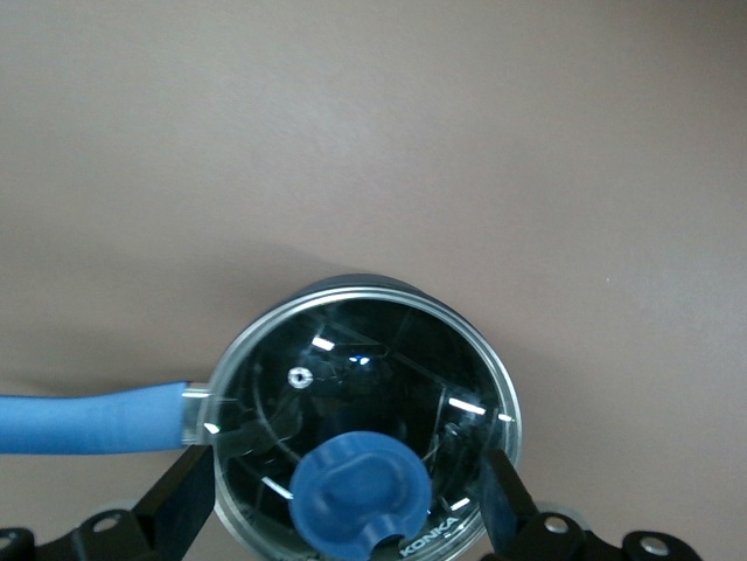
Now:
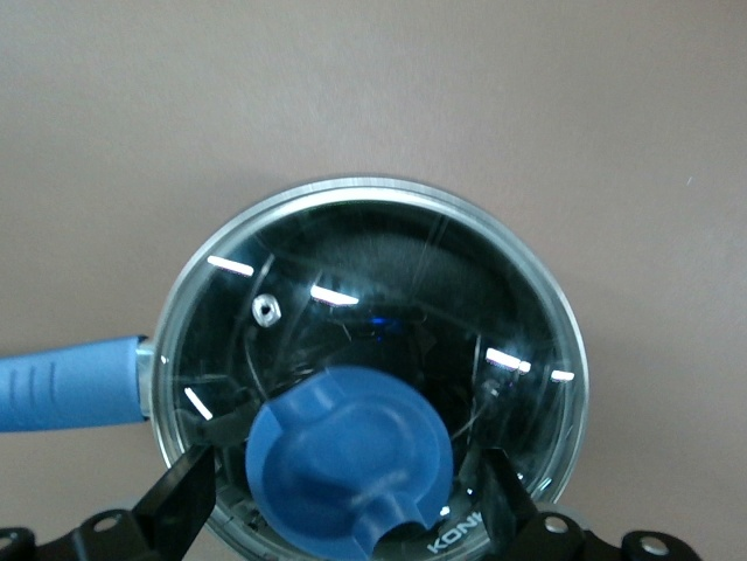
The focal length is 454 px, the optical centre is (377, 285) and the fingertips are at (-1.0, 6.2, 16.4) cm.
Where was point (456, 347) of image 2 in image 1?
[426, 396]
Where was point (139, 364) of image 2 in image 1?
[187, 403]
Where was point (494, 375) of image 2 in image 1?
[453, 420]
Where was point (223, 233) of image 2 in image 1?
[267, 318]
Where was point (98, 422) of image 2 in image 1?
[151, 448]
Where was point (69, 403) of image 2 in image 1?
[131, 433]
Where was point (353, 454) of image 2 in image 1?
[362, 487]
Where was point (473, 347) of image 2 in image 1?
[438, 397]
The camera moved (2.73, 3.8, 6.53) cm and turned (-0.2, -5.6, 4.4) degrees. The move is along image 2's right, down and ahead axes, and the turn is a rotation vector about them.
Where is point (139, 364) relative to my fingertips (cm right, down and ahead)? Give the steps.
Match in image 1: (187, 403)
Lens distortion: small
Corrected for the turn = (187, 403) rotated by (0.2, 5.6, -4.4) degrees = (246, 409)
Parallax in x = 246 - 139 = 107 px
Pixels from centre = 246 - 377 = -131 px
Depth = (focal length * move right - pixels from centre * move ahead) / parallax = (454 * 2.73 - (-131) * 6.53) / 107 = (1239.42 - (-855.43)) / 107 = 2094.85 / 107 = 19.6 cm
Right of the camera = (x - centre x) * depth / focal length = (139 - 377) * 19.6 / 454 = -10.3 cm
Down from the camera = (y - centre y) * depth / focal length = (364 - 285) * 19.6 / 454 = 3.4 cm
Offset = (right, down, depth) - fingertips = (-10.3, 3.4, 19.6) - (-1.0, 6.2, 16.4) = (-9.3, -2.8, 3.2) cm
Would closing now pinch that exact spot? no
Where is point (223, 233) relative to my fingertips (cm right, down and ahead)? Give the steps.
Match in image 1: (267, 318)
Lens distortion: small
Corrected for the turn = (267, 318) rotated by (0.2, 5.6, -4.4) degrees = (316, 322)
Parallax in x = 316 - 223 = 93 px
Pixels from centre = 316 - 377 = -61 px
Depth = (focal length * move right - pixels from centre * move ahead) / parallax = (454 * 2.73 - (-61) * 6.53) / 93 = (1239.42 - (-398.33)) / 93 = 1637.75 / 93 = 17.6 cm
Right of the camera = (x - centre x) * depth / focal length = (223 - 377) * 17.6 / 454 = -6.0 cm
Down from the camera = (y - centre y) * depth / focal length = (233 - 285) * 17.6 / 454 = -2.0 cm
Offset = (right, down, depth) - fingertips = (-6.0, -2.0, 17.6) - (-1.0, 6.2, 16.4) = (-5.0, -8.2, 1.2) cm
Would closing now pinch that exact spot? no
